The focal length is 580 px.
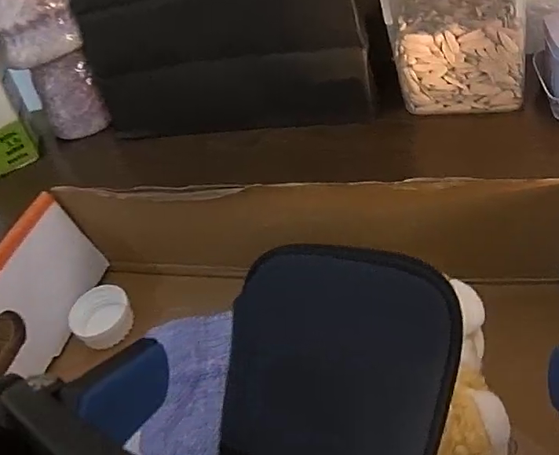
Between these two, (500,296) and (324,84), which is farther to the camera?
(324,84)

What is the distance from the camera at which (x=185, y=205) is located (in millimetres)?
329

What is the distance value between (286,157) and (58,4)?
26.3cm

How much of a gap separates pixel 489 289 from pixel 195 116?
31.6 cm

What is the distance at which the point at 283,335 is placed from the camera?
0.587 ft

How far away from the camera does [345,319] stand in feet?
0.569

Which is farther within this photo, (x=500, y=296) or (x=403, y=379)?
(x=500, y=296)

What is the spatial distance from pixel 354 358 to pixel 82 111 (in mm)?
481

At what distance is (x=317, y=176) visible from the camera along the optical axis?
0.426 metres

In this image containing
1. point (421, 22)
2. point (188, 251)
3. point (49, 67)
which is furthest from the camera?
point (49, 67)

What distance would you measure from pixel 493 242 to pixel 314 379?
0.151 meters

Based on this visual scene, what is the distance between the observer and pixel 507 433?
19.2cm

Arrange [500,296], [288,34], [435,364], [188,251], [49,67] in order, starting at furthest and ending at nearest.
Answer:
[49,67]
[288,34]
[188,251]
[500,296]
[435,364]

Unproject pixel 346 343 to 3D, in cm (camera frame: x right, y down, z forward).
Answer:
(2.0, 3.5, 17.2)

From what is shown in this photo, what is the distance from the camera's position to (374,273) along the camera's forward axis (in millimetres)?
174

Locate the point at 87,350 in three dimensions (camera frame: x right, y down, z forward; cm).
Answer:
(-12.0, 7.5, 34.4)

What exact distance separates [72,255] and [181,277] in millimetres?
76

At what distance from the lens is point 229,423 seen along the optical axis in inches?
7.35

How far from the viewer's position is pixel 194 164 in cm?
48.1

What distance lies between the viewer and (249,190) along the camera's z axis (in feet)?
1.005

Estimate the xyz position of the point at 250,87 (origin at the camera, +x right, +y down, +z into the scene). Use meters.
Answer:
(-0.025, -0.116, 0.479)

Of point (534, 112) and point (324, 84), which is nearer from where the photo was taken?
point (534, 112)

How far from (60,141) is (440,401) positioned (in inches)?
21.04
